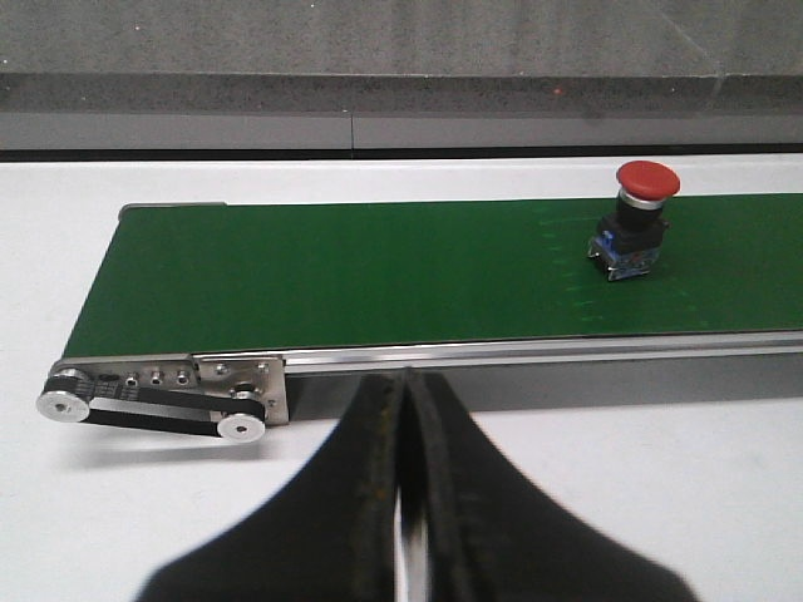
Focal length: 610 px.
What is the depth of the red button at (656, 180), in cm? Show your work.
Real size ≈ 3.5 cm
Edge pixels: (619, 180), (679, 180)
Size in the image = 679 - 619 = 60 px
Depth = focal length × real size / size in the image = 610 × 3.5 / 60 = 35.6 cm
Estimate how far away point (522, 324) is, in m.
0.389
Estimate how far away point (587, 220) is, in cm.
47.2
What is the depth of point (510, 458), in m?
0.395
